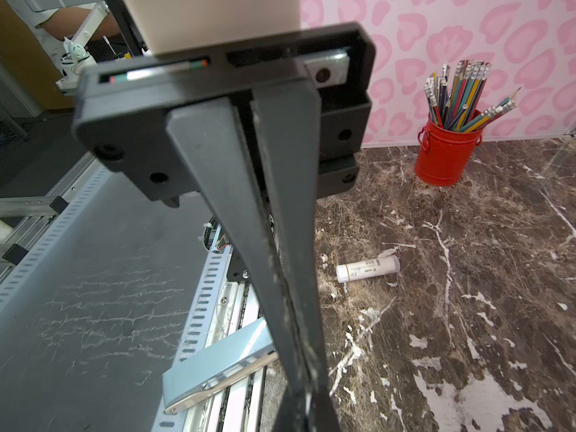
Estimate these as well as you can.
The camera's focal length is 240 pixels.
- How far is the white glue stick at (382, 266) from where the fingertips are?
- The fingertips are 30.5 centimetres from the white glue stick at (382, 266).
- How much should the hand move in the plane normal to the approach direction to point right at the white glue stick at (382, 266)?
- To line the gripper up with the white glue stick at (382, 266) in its own frame, it should move 12.3 centimetres to the right and 14.5 centimetres down.
